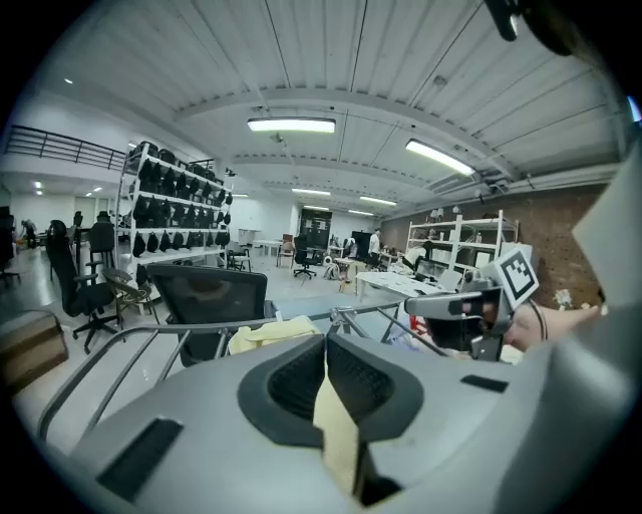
Query: I'm wondering how far the spot at pixel (358, 129) is from the spot at pixel (305, 151). Report lengths in metres.
Result: 1.38
Query: Please tell me the depth of the spot at pixel (305, 151) as seen from the camera. Report lengths in metres.
Result: 2.90
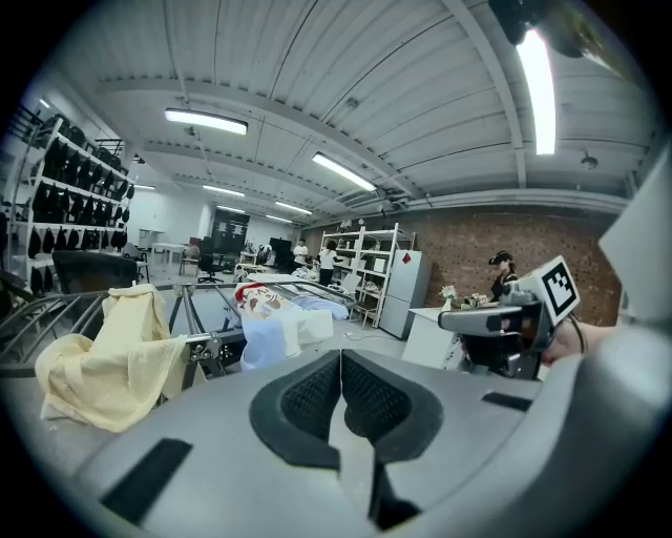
Query: I'm wondering how far the spot at pixel (385, 234) is from the spot at pixel (427, 236). Report lengths in metres.
Result: 0.87
Query: Please tell me the depth of the spot at pixel (230, 201) as seen from the camera. Report lengths in metres.
Result: 4.40
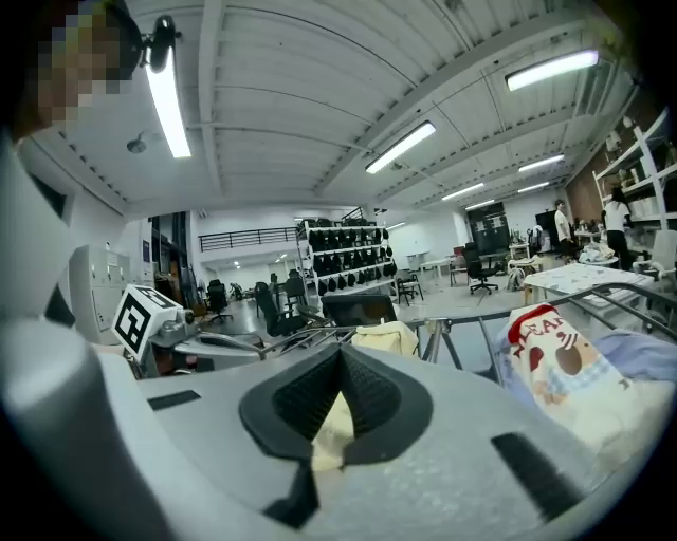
Query: I'm wondering how far the spot at pixel (346, 311) is from the spot at pixel (478, 300). Report lengths in metres.
Result: 3.08
Query: Please tell me the depth of the spot at pixel (352, 232) as seen from the camera. Report lengths in metres.
Result: 3.16
